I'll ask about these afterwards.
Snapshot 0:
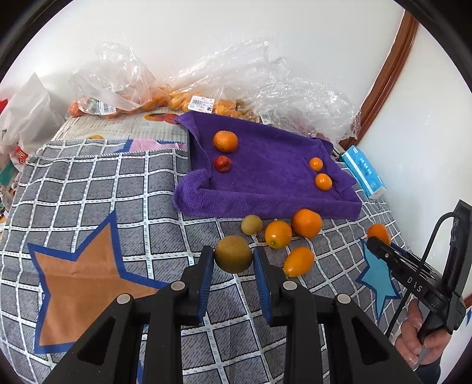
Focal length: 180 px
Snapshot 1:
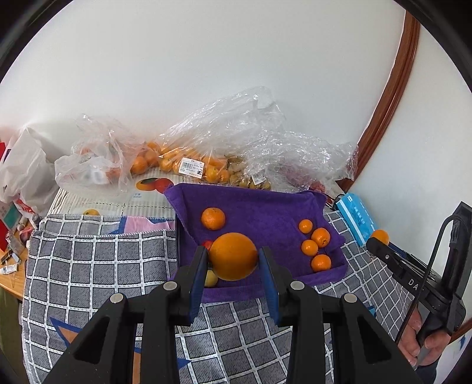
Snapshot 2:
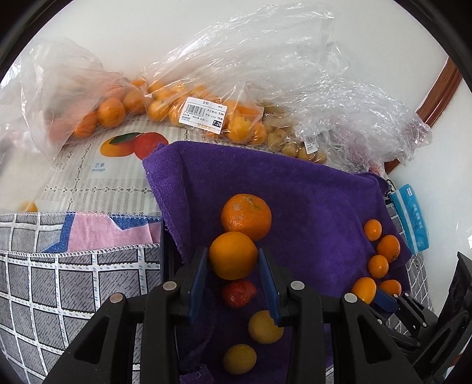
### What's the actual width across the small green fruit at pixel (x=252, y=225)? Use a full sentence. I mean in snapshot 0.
To grasp the small green fruit at pixel (x=252, y=225), the gripper must open about 2.6 cm.

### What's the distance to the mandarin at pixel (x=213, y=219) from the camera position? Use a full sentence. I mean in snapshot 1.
Looking through the camera, the mandarin at pixel (x=213, y=219) is about 30.4 cm away.

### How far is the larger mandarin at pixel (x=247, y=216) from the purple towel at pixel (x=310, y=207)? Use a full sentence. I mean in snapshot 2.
The real-world distance between the larger mandarin at pixel (x=247, y=216) and the purple towel at pixel (x=310, y=207) is approximately 10.8 cm.

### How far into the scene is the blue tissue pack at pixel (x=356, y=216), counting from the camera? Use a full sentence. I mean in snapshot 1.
The depth of the blue tissue pack at pixel (x=356, y=216) is 42.1 cm.

